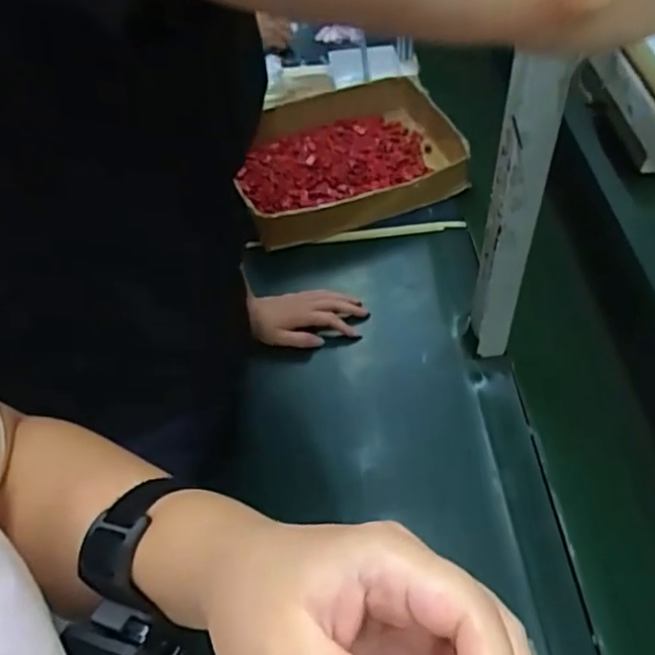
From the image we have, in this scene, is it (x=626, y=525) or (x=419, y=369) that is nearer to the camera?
(x=419, y=369)

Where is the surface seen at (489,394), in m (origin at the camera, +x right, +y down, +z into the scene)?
(0.206, 0.084, 0.741)

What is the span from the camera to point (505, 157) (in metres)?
0.572

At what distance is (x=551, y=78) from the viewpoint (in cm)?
48.5

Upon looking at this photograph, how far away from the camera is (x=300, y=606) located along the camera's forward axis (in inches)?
7.82

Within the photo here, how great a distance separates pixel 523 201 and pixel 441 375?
0.914 ft

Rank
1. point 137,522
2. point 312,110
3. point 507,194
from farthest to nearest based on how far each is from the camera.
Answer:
point 312,110
point 507,194
point 137,522

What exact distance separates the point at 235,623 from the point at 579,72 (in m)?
0.437

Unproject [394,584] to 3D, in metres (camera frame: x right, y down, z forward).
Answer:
(0.022, 0.082, 0.189)

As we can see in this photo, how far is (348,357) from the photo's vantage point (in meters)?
0.828

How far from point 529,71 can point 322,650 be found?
0.462 meters

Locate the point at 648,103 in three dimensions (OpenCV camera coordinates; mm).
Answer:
(208, -145, 374)

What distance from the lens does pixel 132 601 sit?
10.95 inches

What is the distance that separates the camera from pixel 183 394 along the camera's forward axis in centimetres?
81.1

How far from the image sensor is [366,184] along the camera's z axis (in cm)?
98.8

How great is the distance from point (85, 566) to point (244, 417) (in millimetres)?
518

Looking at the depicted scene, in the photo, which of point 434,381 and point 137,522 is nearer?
point 137,522

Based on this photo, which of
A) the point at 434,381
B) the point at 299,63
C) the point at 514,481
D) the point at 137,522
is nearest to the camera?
the point at 137,522

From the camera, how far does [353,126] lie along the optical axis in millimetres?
1082

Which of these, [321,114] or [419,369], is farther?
[321,114]

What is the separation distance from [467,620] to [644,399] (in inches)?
33.27

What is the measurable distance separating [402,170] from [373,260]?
0.160 meters

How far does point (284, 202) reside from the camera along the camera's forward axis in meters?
0.991
